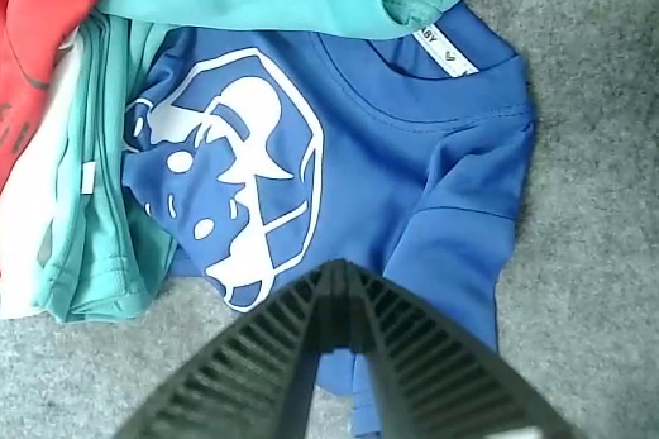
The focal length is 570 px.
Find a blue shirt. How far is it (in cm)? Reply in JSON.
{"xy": [289, 152], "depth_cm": 26.6}
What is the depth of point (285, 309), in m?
0.110
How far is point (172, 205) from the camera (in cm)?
27.2
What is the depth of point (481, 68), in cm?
25.5
